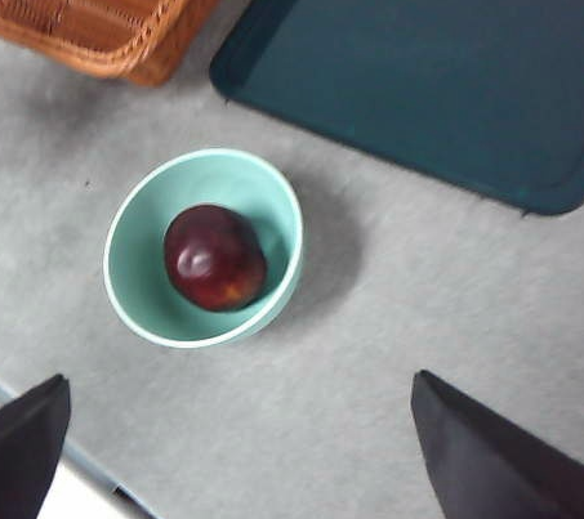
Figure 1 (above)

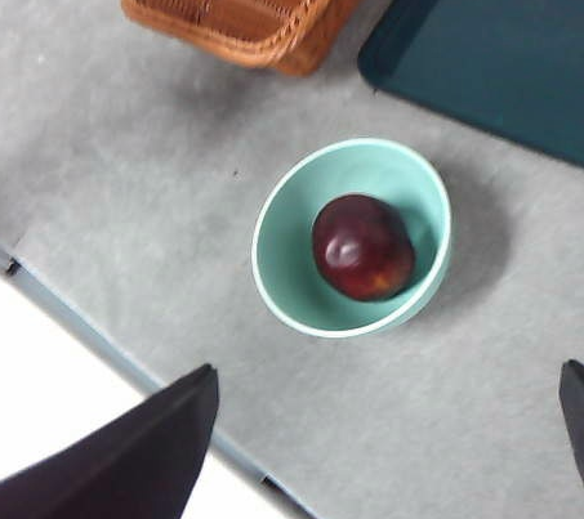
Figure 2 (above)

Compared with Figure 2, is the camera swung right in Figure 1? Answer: yes
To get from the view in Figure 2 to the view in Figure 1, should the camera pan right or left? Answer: right
